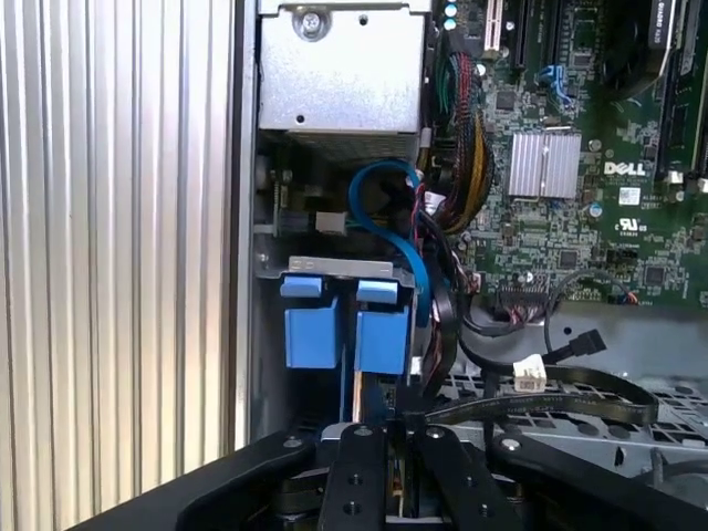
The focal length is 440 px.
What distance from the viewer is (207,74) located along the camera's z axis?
1.112 feet

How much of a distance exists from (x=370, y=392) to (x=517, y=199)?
17.5 cm

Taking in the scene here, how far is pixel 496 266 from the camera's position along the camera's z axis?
1.008 ft

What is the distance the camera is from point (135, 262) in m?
0.361

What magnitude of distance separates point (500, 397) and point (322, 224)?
0.397ft

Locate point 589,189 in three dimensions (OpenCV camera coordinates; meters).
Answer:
(0.159, -0.054, 0.294)

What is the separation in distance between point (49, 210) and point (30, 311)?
0.091 metres

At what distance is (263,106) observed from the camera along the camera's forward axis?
0.557ft

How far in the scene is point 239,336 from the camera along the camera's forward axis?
17.9 centimetres

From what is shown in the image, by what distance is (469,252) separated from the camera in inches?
12.15

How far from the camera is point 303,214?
19.9 cm

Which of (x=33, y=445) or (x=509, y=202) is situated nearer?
(x=509, y=202)

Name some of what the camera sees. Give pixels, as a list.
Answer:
- blue disk wire [410,253]

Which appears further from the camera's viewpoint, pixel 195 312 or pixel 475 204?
pixel 195 312

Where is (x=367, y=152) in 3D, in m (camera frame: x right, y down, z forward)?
(0.006, -0.056, 0.207)

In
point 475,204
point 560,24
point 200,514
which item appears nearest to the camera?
point 200,514

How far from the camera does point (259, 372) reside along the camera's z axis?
0.208m

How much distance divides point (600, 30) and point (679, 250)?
0.155m
